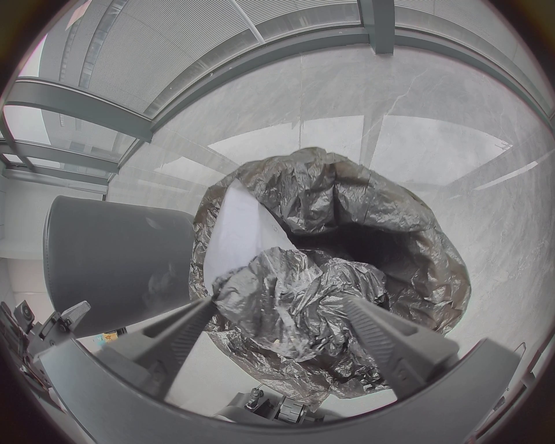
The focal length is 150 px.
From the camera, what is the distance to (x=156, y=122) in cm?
75.1

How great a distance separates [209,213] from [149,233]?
269mm

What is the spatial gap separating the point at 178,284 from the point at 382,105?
692mm

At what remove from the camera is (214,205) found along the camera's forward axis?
0.428 ft

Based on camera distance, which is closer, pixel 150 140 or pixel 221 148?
pixel 221 148

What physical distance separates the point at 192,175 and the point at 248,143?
281mm

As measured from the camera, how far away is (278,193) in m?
0.107

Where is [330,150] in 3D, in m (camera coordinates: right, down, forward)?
(0.130, -0.175, 0.331)

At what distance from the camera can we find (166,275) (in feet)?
0.941

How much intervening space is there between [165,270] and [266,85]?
66.1 cm

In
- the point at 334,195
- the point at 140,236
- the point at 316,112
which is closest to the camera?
the point at 334,195

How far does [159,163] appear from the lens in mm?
714

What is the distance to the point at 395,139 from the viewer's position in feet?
0.868

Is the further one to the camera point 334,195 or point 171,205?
point 171,205

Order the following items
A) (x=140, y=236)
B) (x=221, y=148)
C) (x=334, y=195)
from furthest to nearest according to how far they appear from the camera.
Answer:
1. (x=221, y=148)
2. (x=140, y=236)
3. (x=334, y=195)

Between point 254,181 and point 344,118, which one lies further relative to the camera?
point 344,118

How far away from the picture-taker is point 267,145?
0.407 m

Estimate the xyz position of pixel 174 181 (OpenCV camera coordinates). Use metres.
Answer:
(-0.485, -0.196, 0.609)

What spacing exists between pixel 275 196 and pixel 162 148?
40.71 inches

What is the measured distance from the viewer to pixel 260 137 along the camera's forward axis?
1.372ft

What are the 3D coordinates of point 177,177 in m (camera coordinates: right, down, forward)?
(-0.462, -0.208, 0.600)

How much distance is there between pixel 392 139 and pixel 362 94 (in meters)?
0.160

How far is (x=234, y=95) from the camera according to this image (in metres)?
0.486
